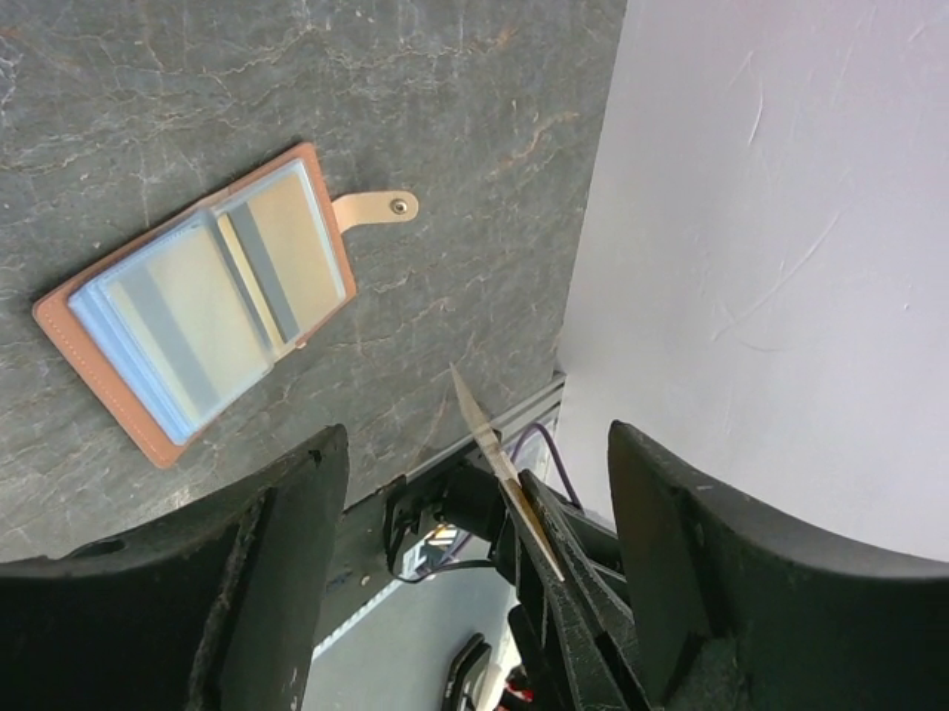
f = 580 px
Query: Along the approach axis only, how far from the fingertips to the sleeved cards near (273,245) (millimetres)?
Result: 164 mm
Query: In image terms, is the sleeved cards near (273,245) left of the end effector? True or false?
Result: True
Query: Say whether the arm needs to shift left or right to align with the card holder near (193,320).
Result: Left
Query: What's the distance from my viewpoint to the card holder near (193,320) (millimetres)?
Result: 279 mm
